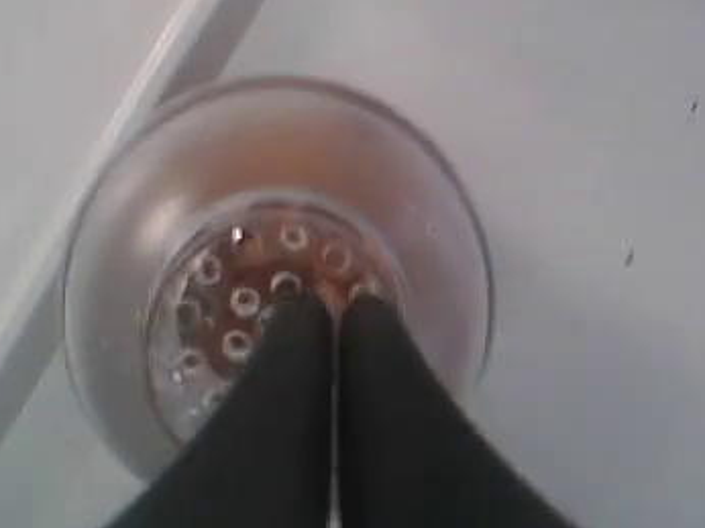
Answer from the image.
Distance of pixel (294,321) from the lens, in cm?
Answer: It's roughly 10.9 cm from the lens.
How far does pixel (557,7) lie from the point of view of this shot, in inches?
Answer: It's 13.7 in away.
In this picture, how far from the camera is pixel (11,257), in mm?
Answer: Around 347 mm.
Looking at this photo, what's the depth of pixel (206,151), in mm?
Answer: Somewhere near 162 mm.
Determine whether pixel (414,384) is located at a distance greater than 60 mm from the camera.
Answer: yep
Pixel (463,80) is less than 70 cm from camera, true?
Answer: yep
